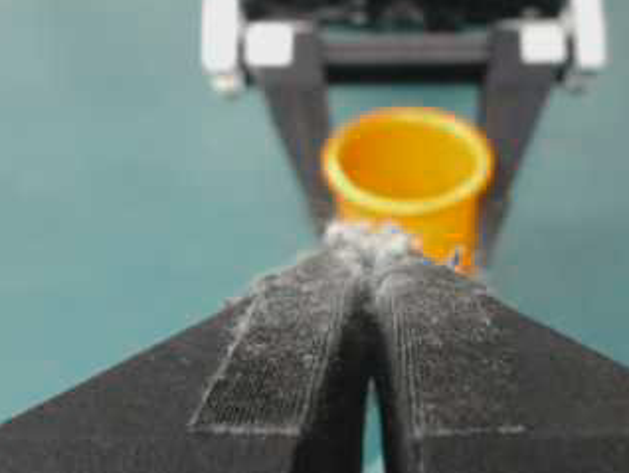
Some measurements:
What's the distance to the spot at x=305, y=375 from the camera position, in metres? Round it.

0.11 m

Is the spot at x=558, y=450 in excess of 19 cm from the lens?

No

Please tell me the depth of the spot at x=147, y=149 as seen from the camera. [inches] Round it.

22 in

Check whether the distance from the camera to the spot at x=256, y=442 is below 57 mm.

No

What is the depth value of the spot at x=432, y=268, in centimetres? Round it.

14 cm

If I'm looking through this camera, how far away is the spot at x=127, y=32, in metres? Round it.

0.63 m

